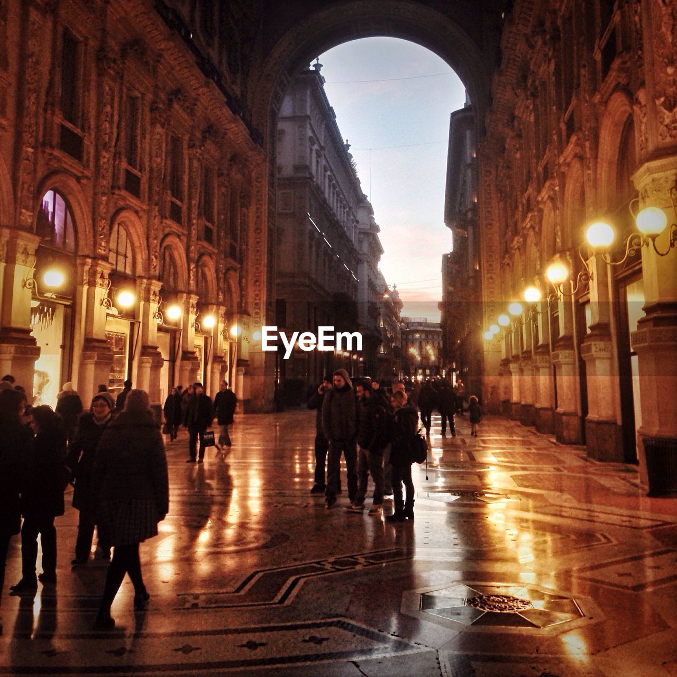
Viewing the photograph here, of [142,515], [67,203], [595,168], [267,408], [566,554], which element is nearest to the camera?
[142,515]

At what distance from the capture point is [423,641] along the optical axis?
403 cm

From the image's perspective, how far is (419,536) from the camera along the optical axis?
22.9 ft

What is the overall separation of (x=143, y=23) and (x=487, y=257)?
18.6 metres

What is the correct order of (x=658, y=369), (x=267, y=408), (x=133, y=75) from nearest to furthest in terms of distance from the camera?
(x=658, y=369), (x=133, y=75), (x=267, y=408)

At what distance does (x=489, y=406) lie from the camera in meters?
30.0

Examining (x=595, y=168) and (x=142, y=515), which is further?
(x=595, y=168)

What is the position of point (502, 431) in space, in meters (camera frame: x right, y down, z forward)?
(5.68, 3.22, 20.58)

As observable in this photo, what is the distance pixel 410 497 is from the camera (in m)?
7.95

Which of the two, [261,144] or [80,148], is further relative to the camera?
[261,144]

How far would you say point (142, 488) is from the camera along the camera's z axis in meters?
4.58

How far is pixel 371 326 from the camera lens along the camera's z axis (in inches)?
2963

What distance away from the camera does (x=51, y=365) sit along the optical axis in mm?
15602

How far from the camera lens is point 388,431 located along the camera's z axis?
8320 mm

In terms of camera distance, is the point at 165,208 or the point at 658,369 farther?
the point at 165,208

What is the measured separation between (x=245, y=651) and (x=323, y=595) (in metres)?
1.16

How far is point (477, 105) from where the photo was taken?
31297 millimetres

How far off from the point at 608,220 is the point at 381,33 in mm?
26479

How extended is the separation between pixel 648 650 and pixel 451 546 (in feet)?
9.22

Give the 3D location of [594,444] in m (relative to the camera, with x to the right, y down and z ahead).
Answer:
(5.57, 2.29, 12.90)

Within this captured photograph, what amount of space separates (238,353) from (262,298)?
10.7 ft

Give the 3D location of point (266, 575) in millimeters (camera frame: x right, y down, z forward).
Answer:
(-666, 2184, 5477)

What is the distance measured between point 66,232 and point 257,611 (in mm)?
14377
